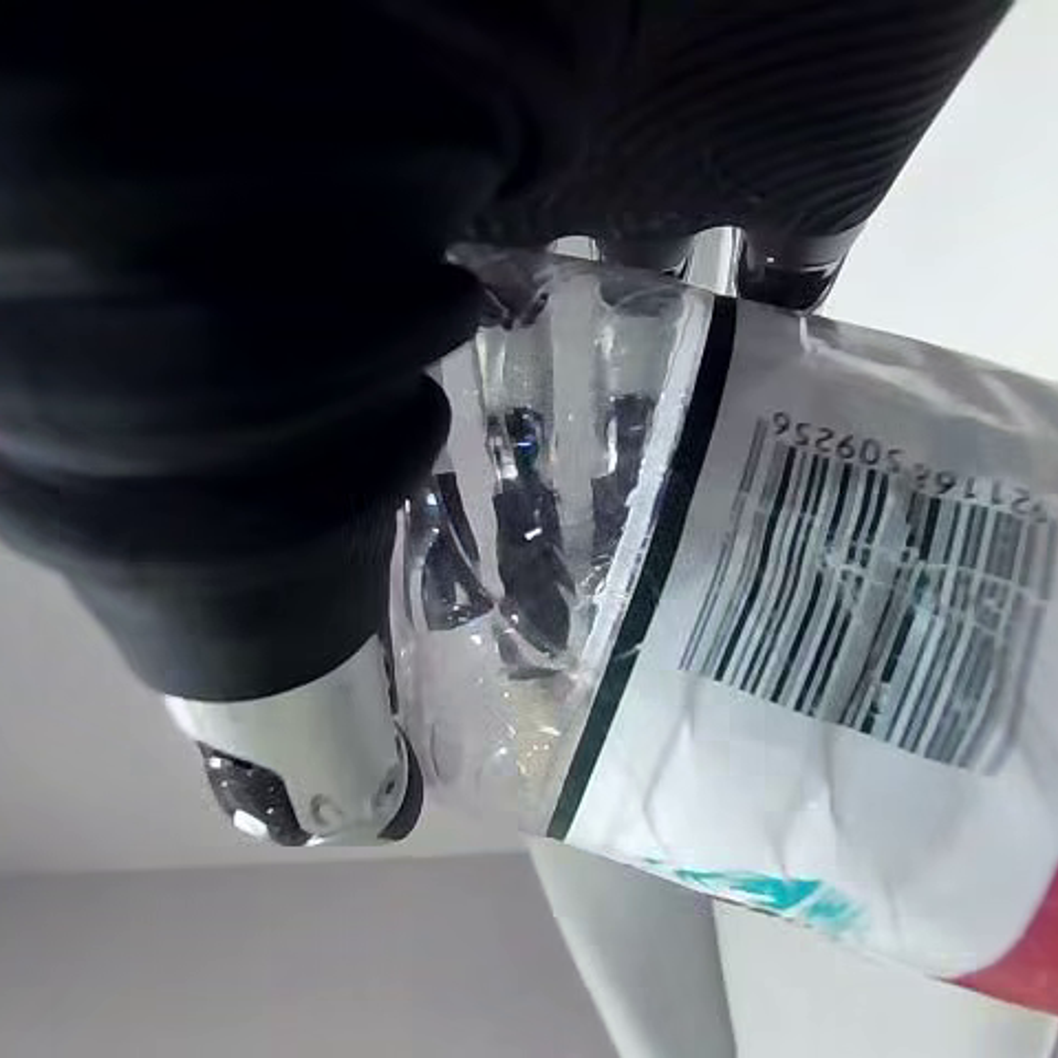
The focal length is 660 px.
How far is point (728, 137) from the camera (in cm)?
6.4
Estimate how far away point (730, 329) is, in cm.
8.1
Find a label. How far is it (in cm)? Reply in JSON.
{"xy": [854, 726], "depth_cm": 7.6}
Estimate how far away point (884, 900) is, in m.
0.08
